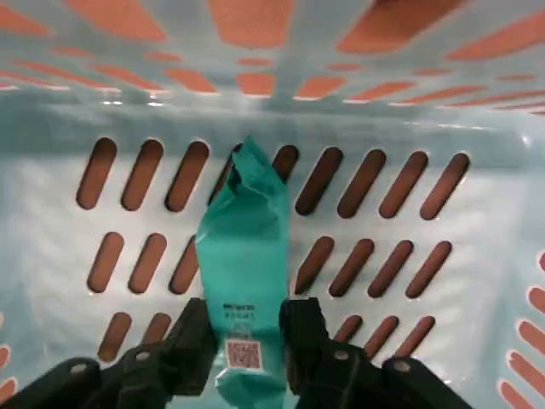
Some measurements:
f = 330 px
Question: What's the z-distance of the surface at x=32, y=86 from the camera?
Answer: Around 5.7in.

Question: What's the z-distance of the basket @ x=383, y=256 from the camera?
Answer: Around 7.1in.

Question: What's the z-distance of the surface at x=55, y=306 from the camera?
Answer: Around 7.0in.

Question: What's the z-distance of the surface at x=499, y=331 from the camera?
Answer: Around 7.3in.

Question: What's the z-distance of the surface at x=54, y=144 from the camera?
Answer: Around 6.1in.

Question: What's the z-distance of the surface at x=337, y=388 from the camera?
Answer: Around 3.3in.

